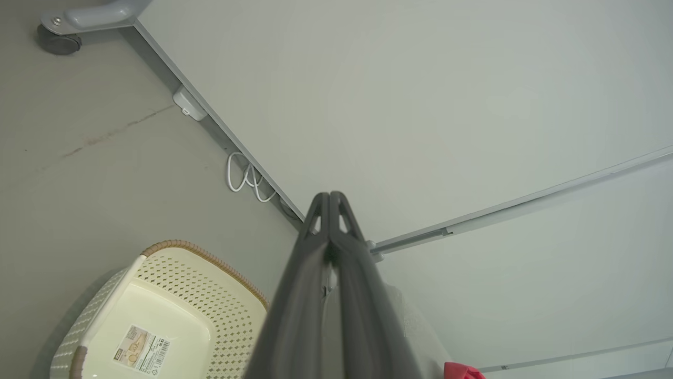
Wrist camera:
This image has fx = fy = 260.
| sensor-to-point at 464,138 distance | 67.7 centimeters |
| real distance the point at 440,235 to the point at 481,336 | 71.9 centimeters |
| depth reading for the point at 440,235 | 88.4 centimeters |
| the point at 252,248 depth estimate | 73.2 centimeters |
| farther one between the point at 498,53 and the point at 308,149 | The point at 308,149 |
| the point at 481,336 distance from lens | 119.9 centimeters |
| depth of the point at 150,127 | 59.2 centimeters |
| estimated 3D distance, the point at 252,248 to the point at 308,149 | 32.5 centimeters |
